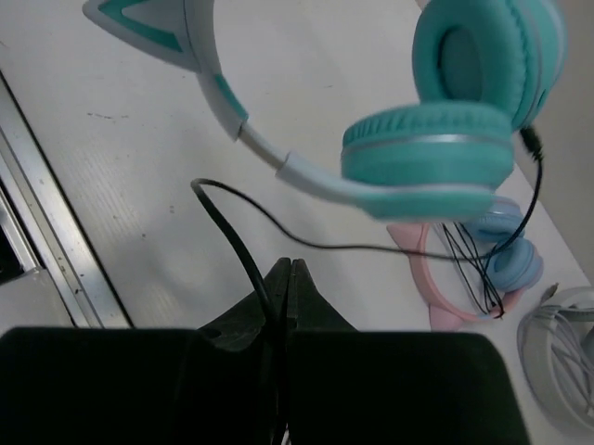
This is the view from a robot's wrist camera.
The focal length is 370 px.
<question>nearer the camera? the ear cups at (429, 159) or pixel (563, 87)
Use a full sentence.</question>
<answer>The nearer to the camera, of the ear cups at (429, 159) and pixel (563, 87), is the ear cups at (429, 159).</answer>
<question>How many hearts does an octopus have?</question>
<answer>Three</answer>
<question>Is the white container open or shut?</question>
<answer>Open</answer>
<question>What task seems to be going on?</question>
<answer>Handling headphones with a gripper</answer>
<question>Need depth of pixel (167, 157) from the camera. Tell me briefly.</question>
<answer>Pixel (167, 157) has a depth from the camera of 408 millimetres.</answer>
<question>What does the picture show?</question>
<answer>Teal and white headphones with a cat-ear shape and a black cable are near a dark gripper, above a pale surface with a pink and blue pair and a white container holding cables.</answer>
